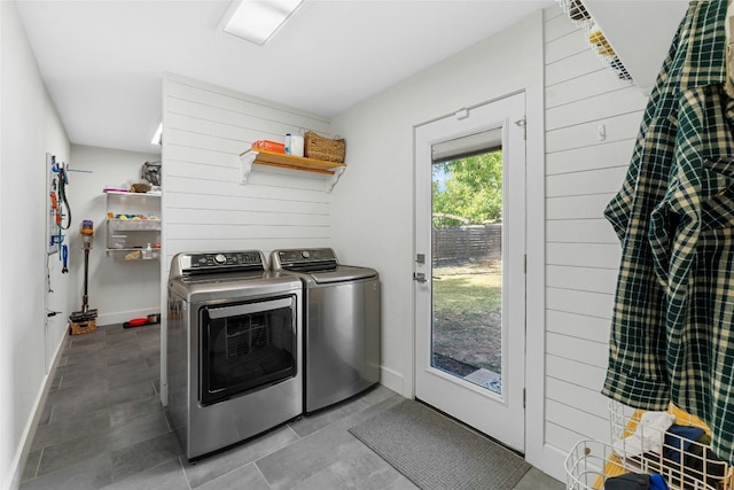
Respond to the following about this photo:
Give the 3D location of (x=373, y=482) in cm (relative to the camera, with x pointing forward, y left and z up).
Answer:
(173, -3, -123)

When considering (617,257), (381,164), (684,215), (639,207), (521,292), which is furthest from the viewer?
(381,164)

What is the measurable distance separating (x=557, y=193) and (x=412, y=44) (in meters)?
1.31

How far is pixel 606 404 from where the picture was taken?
1.60 metres

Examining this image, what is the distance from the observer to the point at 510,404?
1964 millimetres

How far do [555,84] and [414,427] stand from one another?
2.21m

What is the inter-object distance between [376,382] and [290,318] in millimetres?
1034

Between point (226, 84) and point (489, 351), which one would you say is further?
point (226, 84)

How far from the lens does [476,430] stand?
84.1 inches

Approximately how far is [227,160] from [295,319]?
1.46 metres

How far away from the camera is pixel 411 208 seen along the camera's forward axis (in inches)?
100

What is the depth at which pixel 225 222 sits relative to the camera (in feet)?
9.00

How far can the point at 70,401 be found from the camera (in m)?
2.53

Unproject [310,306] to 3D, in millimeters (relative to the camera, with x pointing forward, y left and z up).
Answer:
(2336, 398, -434)

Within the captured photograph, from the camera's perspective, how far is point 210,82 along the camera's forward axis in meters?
2.63

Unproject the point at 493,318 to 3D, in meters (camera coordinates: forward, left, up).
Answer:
(2.09, -0.79, -0.46)

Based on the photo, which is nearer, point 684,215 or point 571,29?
point 684,215

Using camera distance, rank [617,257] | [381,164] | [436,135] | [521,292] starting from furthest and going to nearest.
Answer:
1. [381,164]
2. [436,135]
3. [521,292]
4. [617,257]

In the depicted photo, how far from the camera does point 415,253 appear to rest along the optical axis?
253cm

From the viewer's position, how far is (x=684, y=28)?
0.63 meters

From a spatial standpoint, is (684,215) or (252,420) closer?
(684,215)

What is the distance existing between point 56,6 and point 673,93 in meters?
2.73

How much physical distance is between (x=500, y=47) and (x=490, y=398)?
215 centimetres
